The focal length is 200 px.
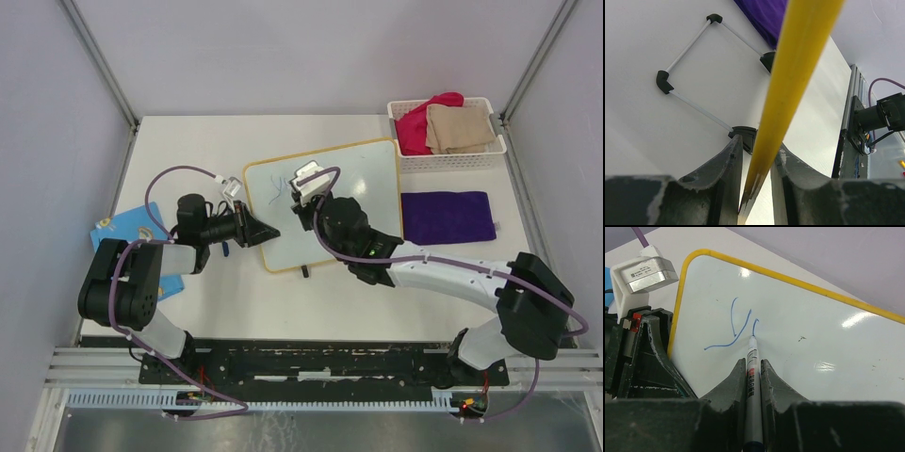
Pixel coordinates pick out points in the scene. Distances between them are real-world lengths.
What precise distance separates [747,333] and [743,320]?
0.014m

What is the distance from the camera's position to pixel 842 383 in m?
0.203

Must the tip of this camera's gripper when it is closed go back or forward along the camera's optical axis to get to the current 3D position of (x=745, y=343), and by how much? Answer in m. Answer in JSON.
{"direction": "forward", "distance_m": 0.064}

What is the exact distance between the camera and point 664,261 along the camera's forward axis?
199 millimetres

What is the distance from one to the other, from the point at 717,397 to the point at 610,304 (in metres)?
0.473

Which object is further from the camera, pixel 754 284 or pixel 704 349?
pixel 704 349

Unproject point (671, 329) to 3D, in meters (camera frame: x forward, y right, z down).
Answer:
(0.225, -0.092, -0.012)

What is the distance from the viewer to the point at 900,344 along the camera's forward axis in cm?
18.8

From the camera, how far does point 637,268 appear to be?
187mm

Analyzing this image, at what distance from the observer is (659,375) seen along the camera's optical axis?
0.699 feet

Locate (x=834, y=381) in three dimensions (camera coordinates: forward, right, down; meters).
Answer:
(0.204, 0.080, 0.042)

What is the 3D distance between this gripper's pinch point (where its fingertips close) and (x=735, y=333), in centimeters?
7.1

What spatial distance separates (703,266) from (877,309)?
0.171 meters

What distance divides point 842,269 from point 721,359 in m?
0.466

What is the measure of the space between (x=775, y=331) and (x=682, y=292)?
0.339ft

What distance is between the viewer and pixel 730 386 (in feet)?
0.304

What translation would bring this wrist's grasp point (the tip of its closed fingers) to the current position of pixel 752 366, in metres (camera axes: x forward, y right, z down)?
(-0.014, -0.001, 0.001)

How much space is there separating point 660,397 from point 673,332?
0.071 meters

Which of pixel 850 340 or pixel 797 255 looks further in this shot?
pixel 797 255

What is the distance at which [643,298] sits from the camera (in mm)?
210

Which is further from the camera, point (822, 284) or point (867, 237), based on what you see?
point (822, 284)

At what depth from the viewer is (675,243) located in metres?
0.577

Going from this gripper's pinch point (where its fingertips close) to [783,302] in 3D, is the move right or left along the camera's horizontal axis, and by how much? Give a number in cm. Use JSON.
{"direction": "right", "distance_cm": 2.8}

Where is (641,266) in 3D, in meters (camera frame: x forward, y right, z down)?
(0.187, -0.105, -0.068)

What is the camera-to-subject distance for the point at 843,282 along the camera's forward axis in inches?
22.08

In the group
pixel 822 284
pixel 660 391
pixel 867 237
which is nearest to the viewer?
pixel 660 391

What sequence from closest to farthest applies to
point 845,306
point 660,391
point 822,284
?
point 845,306 → point 660,391 → point 822,284
